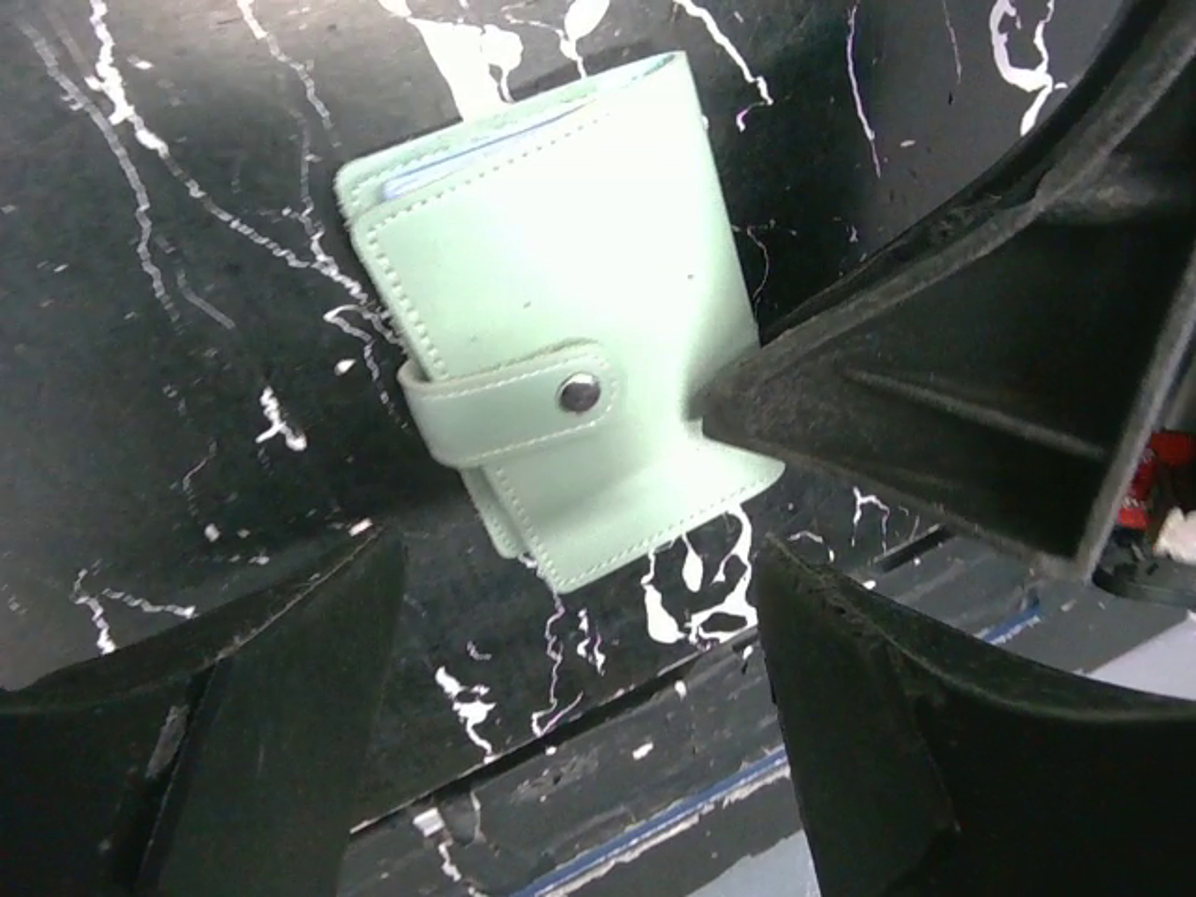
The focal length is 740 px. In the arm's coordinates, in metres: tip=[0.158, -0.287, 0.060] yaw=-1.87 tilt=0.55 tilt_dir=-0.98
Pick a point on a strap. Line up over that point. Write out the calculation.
Strap: at (475, 419)
Going straight down, the gripper lands at: (536, 487)
Error right in the image ≈ -0.014 m
Error up in the image ≈ 0.021 m
Image right, in the arm's axes = (cos(yaw), sin(yaw)) = (cos(-1.87), sin(-1.87)) = (-0.295, -0.956)
Image up, in the arm's axes = (-sin(yaw), cos(yaw)) = (0.956, -0.295)
Move = error right · image right + error up · image up = -0.014 · (-0.295, -0.956) + 0.021 · (0.956, -0.295) = (0.024, 0.007) m
New position = tip + move = (0.158, -0.287) + (0.024, 0.007) = (0.182, -0.280) m
Length of the move = √(0.024² + 0.007²) = 0.025 m
Lined up already (within 0.02 m)? 0.025 ≥ 0.02, so no
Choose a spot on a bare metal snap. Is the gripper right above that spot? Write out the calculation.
Bare metal snap: at (580, 393)
Going straight down, the gripper lands at: (536, 487)
Error right in the image ≈ 0.009 m
Error up in the image ≈ 0.025 m
Image right, in the arm's axes = (cos(yaw), sin(yaw)) = (cos(-1.87), sin(-1.87)) = (-0.295, -0.956)
Image up, in the arm's axes = (-sin(yaw), cos(yaw)) = (0.956, -0.295)
Move = error right · image right + error up · image up = 0.009 · (-0.295, -0.956) + 0.025 · (0.956, -0.295) = (0.021, -0.016) m
New position = tip + move = (0.158, -0.287) + (0.021, -0.016) = (0.179, -0.303) m
Length of the move = √(0.021² + (-0.016)²) = 0.026 m
Lined up (within 0.02 m)? 0.026 ≥ 0.02, so no
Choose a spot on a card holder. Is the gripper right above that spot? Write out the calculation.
Card holder: at (546, 247)
Going straight down, the gripper lands at: (536, 487)
Error right in the image ≈ 0.004 m
Error up in the image ≈ 0.056 m
Image right, in the arm's axes = (cos(yaw), sin(yaw)) = (cos(-1.87), sin(-1.87)) = (-0.295, -0.956)
Image up, in the arm's axes = (-sin(yaw), cos(yaw)) = (0.956, -0.295)
Move = error right · image right + error up · image up = 0.004 · (-0.295, -0.956) + 0.056 · (0.956, -0.295) = (0.052, -0.020) m
New position = tip + move = (0.158, -0.287) + (0.052, -0.020) = (0.210, -0.307) m
Length of the move = √(0.052² + (-0.020)²) = 0.056 m
Lined up (within 0.02 m)? 0.056 ≥ 0.02, so no
